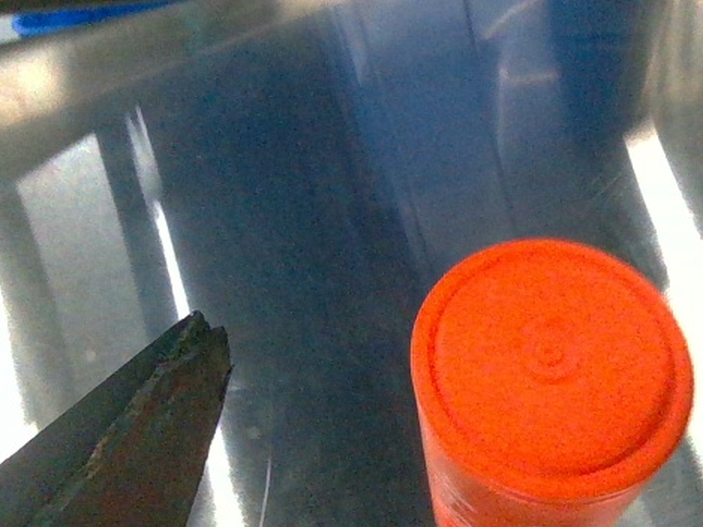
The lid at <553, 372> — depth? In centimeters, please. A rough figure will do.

9 cm.

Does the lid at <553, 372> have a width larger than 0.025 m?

Yes.

